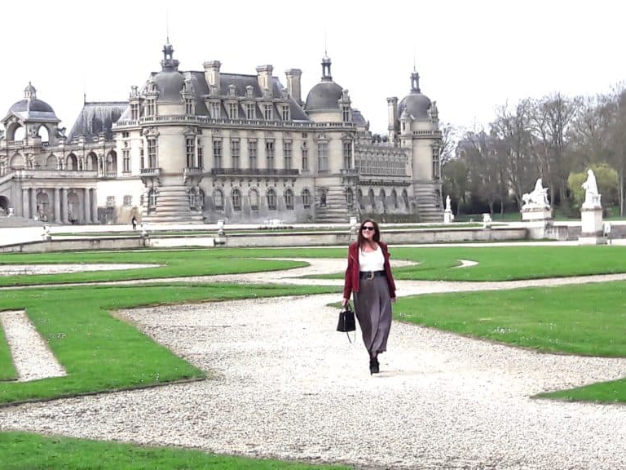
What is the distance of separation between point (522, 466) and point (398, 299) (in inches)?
615

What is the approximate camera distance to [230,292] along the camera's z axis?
98.9 ft

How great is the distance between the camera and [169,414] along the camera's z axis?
47.6 ft

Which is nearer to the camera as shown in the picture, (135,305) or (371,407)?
(371,407)

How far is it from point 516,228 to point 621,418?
2079 inches

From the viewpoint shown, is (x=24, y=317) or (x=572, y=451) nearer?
(x=572, y=451)

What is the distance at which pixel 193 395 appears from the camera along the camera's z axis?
15.7 m

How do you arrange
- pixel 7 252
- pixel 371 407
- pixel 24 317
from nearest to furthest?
pixel 371 407
pixel 24 317
pixel 7 252

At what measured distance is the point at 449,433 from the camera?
13.1 meters

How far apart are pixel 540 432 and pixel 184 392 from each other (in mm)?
4699

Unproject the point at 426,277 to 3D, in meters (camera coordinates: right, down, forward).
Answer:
(2.94, 1.11, 33.77)

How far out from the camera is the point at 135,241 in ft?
194

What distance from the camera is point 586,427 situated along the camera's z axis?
13.3 m

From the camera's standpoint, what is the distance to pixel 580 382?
1618 centimetres

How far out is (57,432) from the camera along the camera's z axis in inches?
534

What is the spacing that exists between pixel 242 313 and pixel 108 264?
1832 centimetres

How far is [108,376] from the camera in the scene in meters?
16.8

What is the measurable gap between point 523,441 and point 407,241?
49.2m

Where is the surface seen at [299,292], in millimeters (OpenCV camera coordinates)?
(-305, 1306, 29728)

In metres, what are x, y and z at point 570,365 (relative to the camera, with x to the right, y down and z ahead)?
(3.50, 1.77, 17.69)

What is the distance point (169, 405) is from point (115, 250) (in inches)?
1635

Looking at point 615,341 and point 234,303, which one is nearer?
point 615,341

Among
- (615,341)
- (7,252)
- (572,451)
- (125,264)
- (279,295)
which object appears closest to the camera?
(572,451)
